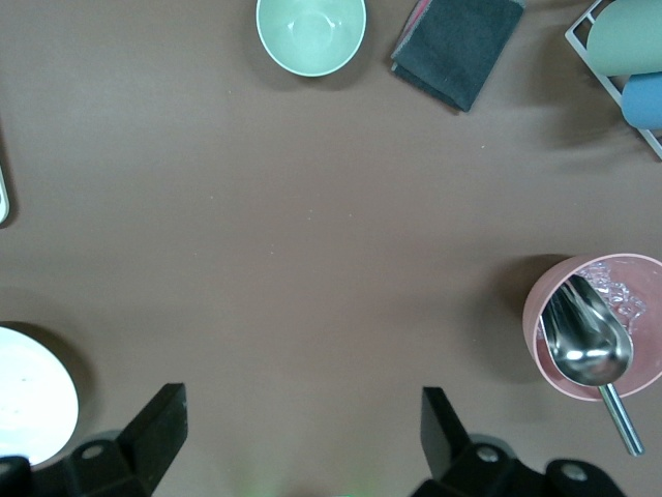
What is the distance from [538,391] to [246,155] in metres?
0.550

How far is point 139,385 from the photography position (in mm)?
586

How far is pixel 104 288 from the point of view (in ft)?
1.803

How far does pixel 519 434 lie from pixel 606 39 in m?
0.552

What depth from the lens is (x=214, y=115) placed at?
0.501 m

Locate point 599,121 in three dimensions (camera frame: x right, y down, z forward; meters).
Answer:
(0.346, -0.167, 0.516)

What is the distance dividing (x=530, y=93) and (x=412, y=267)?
0.269m

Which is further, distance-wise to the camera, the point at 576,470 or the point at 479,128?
the point at 479,128

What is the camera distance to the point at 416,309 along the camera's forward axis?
56.9 cm

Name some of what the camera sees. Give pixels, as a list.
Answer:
- pink bowl (647,337)

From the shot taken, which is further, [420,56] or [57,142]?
[57,142]

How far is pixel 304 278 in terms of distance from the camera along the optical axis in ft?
1.817

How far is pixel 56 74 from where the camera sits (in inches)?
19.08

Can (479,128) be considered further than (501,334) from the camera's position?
No

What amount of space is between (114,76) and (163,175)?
13.0cm

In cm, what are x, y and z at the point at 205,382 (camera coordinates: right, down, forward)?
(-18.9, 19.5, 58.7)

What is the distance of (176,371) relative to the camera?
0.582 meters

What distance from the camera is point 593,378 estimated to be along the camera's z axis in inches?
19.77
